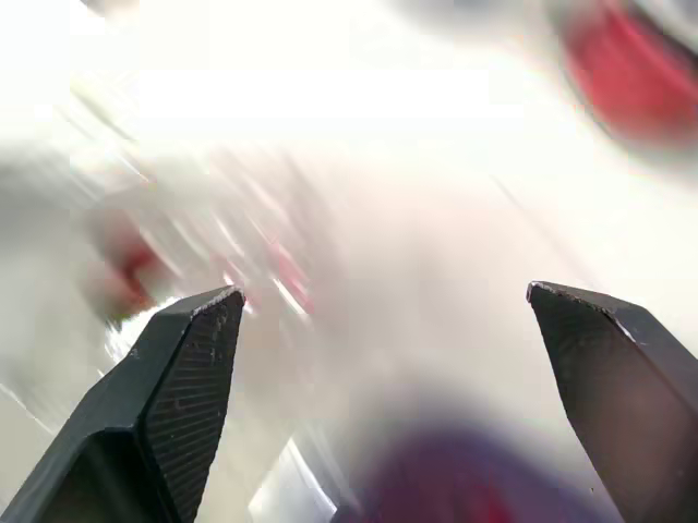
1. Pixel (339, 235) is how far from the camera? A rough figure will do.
The camera is 33 cm from pixel (339, 235).
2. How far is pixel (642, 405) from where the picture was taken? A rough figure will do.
It's 6 cm away.
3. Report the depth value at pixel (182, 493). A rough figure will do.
Approximately 6 cm.
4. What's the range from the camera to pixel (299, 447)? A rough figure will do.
Roughly 25 cm from the viewpoint.
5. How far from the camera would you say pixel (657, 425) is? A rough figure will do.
It's 6 cm away.
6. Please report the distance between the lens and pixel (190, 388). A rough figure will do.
The camera is 7 cm from pixel (190, 388).
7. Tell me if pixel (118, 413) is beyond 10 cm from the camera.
no
